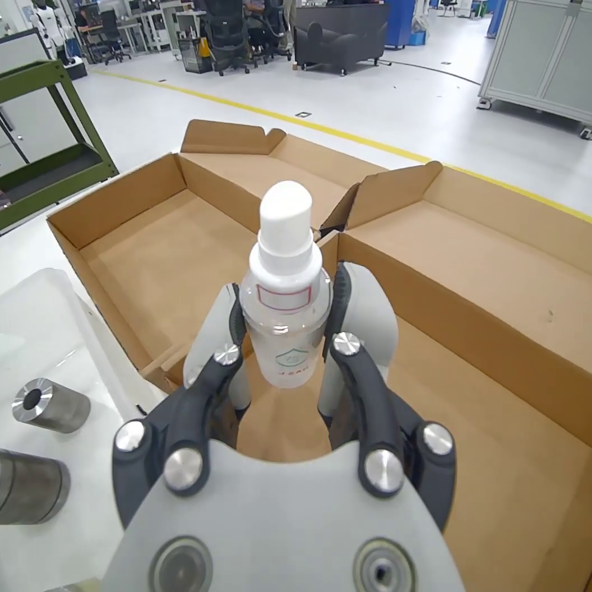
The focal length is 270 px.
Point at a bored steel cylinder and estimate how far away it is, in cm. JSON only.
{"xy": [50, 405], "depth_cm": 21.3}
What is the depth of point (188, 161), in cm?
41.1
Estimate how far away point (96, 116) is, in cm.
257.2
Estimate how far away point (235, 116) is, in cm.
221.1
